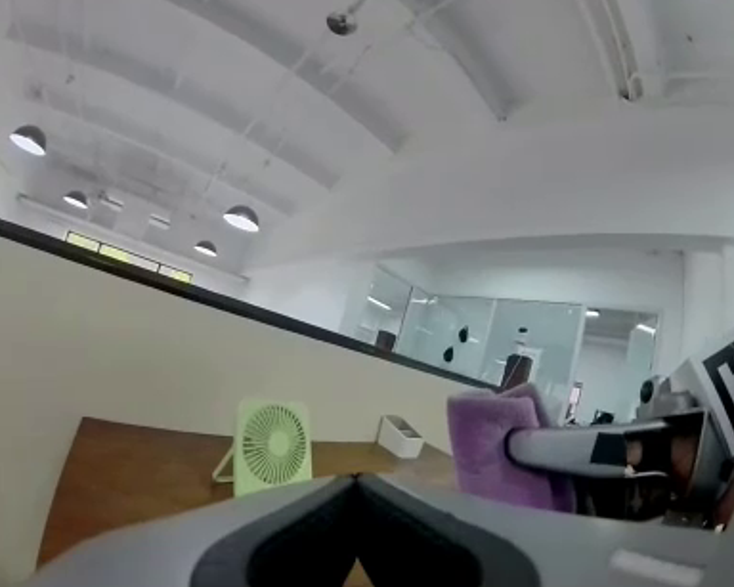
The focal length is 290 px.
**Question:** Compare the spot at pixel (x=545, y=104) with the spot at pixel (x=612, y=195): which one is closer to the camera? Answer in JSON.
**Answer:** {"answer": "spot at pixel (x=612, y=195)"}

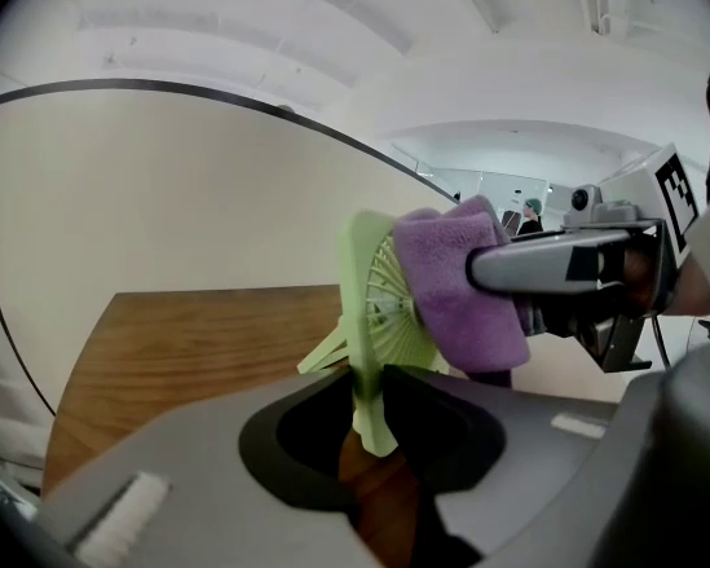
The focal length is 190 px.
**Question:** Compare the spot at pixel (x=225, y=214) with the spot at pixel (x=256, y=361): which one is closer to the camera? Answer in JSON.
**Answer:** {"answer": "spot at pixel (x=256, y=361)"}

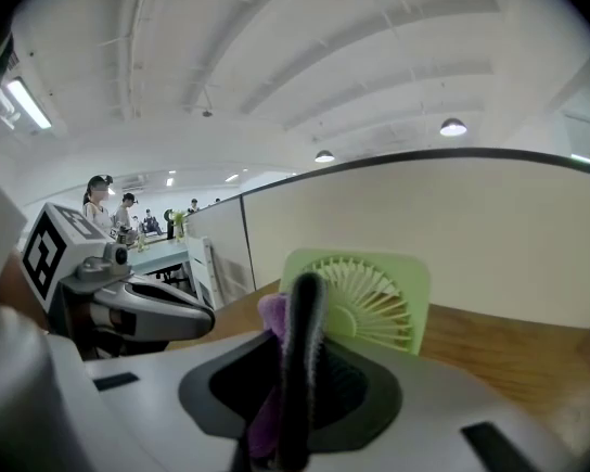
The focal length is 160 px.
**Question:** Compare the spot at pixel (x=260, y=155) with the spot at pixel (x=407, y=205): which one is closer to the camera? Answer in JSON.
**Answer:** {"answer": "spot at pixel (x=407, y=205)"}

